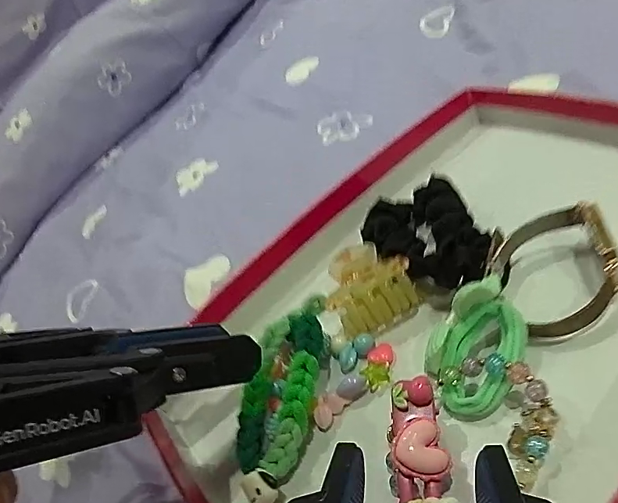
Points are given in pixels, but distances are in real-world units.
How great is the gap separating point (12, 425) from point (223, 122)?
1.357 feet

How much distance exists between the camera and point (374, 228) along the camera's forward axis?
247 mm

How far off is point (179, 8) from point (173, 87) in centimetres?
11.5

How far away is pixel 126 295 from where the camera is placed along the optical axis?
34.3cm

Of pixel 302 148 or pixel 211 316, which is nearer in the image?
pixel 211 316

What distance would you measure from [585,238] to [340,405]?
136 mm

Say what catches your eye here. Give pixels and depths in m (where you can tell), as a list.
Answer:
- green braided band (279, 407)
- pink charm hair clip (419, 454): 0.141 m
- gold watch (584, 267): 0.187 m
- black scrunchie (427, 235): 0.236 m
- mint hair tie (482, 353)

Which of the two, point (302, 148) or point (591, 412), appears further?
point (302, 148)

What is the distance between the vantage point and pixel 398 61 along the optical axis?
39.5 cm

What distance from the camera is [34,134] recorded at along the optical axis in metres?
0.54

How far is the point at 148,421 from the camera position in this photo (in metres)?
0.21

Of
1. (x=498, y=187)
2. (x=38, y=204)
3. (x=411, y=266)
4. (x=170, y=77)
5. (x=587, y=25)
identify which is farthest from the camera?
(x=170, y=77)

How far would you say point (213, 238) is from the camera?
13.30 inches

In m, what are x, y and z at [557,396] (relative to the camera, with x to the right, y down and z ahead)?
(0.089, 0.051, 0.150)

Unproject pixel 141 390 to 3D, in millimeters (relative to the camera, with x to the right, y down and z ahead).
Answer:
(-50, 38, 130)

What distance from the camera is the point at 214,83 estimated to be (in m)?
0.57

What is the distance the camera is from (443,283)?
0.20 metres

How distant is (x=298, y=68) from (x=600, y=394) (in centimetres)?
42.7
